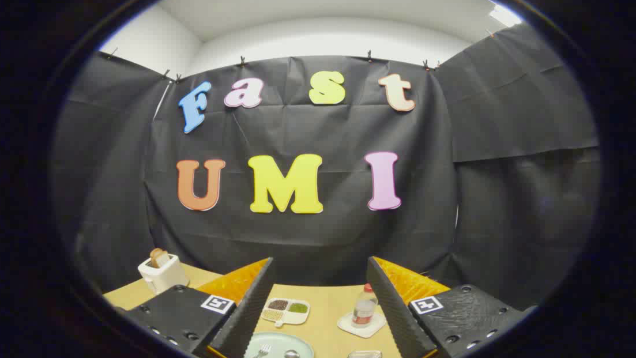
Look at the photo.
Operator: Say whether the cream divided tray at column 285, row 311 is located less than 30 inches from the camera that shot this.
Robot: yep
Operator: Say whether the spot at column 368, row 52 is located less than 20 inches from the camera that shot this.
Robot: nope
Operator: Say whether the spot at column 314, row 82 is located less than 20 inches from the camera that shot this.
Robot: nope
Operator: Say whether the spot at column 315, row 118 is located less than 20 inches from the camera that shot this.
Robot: nope
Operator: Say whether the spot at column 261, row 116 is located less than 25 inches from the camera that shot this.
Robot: nope
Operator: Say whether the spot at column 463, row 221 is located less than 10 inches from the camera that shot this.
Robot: nope
